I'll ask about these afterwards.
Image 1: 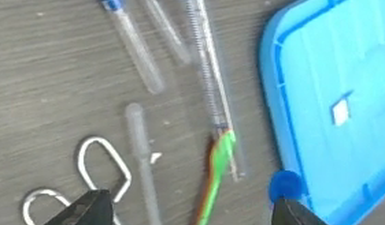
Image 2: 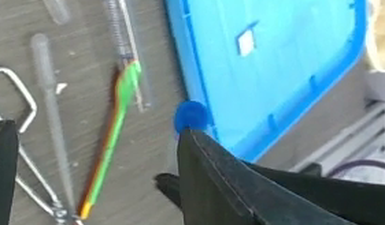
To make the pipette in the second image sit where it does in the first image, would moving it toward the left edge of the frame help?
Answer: no
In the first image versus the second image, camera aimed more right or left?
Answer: left
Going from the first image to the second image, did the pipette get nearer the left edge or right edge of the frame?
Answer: left edge
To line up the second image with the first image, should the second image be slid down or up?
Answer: down
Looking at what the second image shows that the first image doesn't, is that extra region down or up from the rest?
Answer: down
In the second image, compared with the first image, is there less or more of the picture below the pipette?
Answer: more
